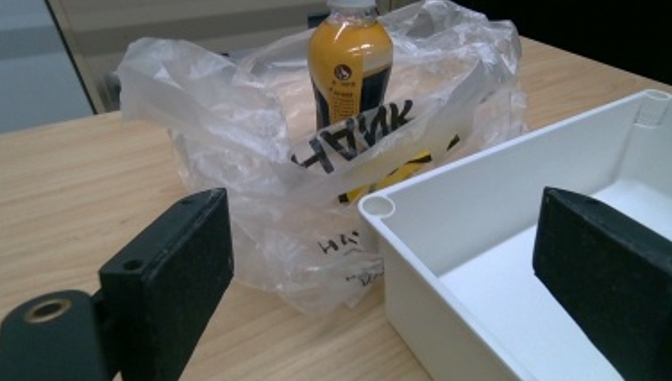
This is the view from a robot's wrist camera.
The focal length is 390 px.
**I'd like to know the distance between pixel <631, 158> and the bag at <222, 133>. No need to be exact. Say it as you would aloud.**
thirty-four centimetres

**Estimate the real-world distance between pixel <20, 76> and the bottle at <349, 56>. No need to be exact. Say it as you would aloud.**
one hundred thirty-two centimetres

**Depth of the bag at <222, 133> from the viewer? No need to be exact. Say it as you would aloud.**
eighteen centimetres

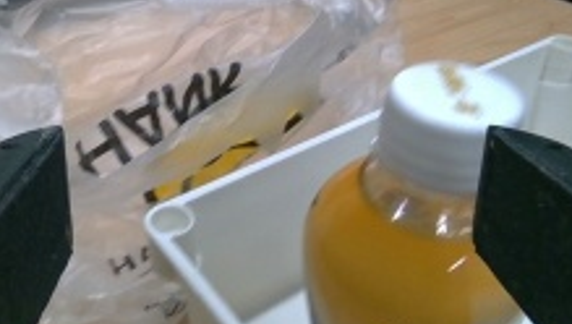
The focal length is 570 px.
**I'd like to know the distance between pixel <254, 30> and the white tray at <562, 64>. No need to be exact. Say it as you would aloud.**
nineteen centimetres

**Estimate the real-world distance between pixel <45, 11> and pixel <74, 3>. No need to be exact. Say it as you would aloud.**
two centimetres

**Depth of the white tray at <562, 64> from the viewer? No need to be exact. Say it as you would aloud.**
thirty-six centimetres

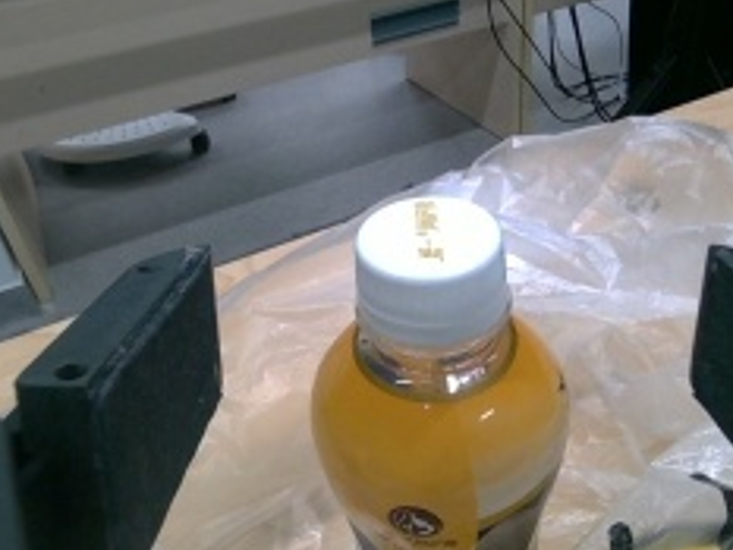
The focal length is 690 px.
**I'd like to know the distance between the white cap at <432, 268> and pixel <360, 111>. No need to be exact. Say it as you would aloud.**
one hundred ninety-three centimetres

**Estimate the real-world distance between pixel <121, 309> and pixel <630, 548>. No need to be exact. Say it as you would aloud.**
fourteen centimetres

**Depth of the white cap at <432, 268> from the viewer? No need to be exact. Say it as you would aloud.**
thirteen centimetres

